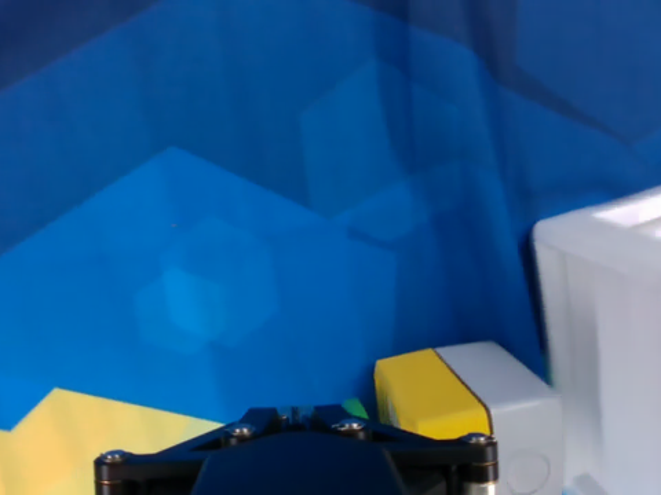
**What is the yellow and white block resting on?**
A blue patterned surface

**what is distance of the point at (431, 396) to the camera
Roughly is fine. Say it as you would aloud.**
twenty-nine centimetres

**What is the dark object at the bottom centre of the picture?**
It is part of the black gripper holding or carrying the camera.

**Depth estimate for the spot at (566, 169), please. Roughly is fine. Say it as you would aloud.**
thirty-three centimetres

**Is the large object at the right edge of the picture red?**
No, it's white

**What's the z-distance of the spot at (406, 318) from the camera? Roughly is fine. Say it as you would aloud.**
thirty-three centimetres

